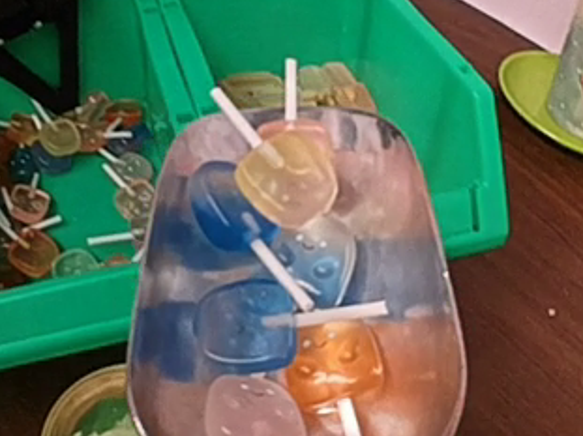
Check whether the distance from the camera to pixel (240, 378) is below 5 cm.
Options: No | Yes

No

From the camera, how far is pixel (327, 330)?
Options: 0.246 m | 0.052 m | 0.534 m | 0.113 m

0.113 m

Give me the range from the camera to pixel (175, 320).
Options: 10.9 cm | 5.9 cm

10.9 cm

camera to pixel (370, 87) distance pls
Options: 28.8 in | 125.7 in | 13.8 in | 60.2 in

13.8 in

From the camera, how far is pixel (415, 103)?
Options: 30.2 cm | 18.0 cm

30.2 cm

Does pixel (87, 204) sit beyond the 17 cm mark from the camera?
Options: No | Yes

Yes

